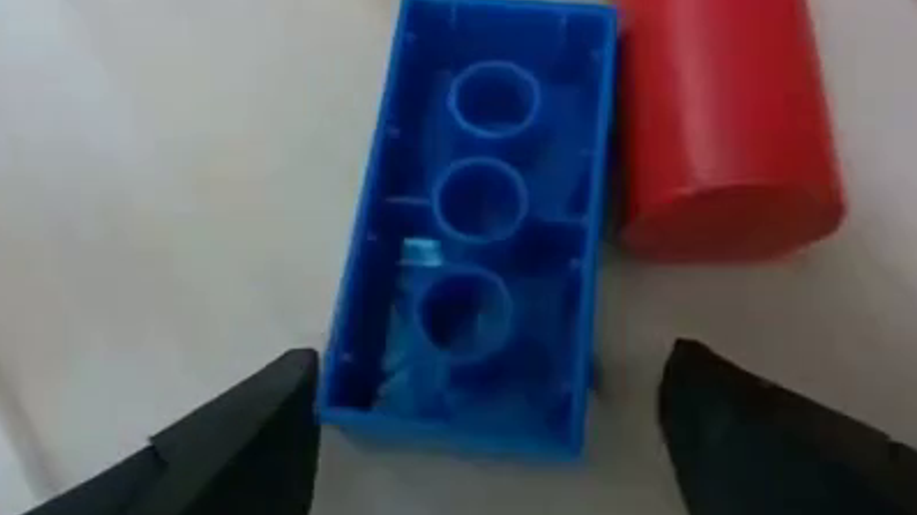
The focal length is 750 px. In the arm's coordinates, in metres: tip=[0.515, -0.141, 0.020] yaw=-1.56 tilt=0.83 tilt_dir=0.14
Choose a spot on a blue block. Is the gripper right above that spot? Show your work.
Blue block: at (479, 229)
Where the gripper would land: (489, 387)
Gap right in the picture: about 0.000 m
Gap up in the picture: about 0.016 m
Picture right, in the arm's axes = (cos(yaw), sin(yaw)) = (cos(-1.56), sin(-1.56)) = (0.011, -1.000)
Picture up, in the arm's axes = (-sin(yaw), cos(yaw)) = (1.000, 0.011)
Move = gap right * picture right + gap up * picture up = 0.000 * (0.011, -1.000) + 0.016 * (1.000, 0.011) = (0.016, 0.000) m
Target = tip + move = (0.515, -0.141) + (0.016, 0.000) = (0.531, -0.141) m
Distance to move = sqrt(0.016^2 + 0.000^2) = 0.016 m
Lined up (within 0.02 m)? 0.016 < 0.02, so yes
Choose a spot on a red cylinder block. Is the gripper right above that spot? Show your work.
Red cylinder block: at (719, 47)
Where the gripper would land: (489, 387)
Gap right in the picture: about 0.033 m
Gap up in the picture: about 0.038 m
Picture right, in the arm's axes = (cos(yaw), sin(yaw)) = (cos(-1.56), sin(-1.56)) = (0.011, -1.000)
Picture up, in the arm's axes = (-sin(yaw), cos(yaw)) = (1.000, 0.011)
Move = gap right * picture right + gap up * picture up = 0.033 * (0.011, -1.000) + 0.038 * (1.000, 0.011) = (0.038, -0.033) m
Target = tip + move = (0.515, -0.141) + (0.038, -0.033) = (0.553, -0.174) m
Distance to move = sqrt(0.038^2 + (-0.033)^2) = 0.050 m
Lined up (within 0.02 m)? 0.050 >= 0.02, so no
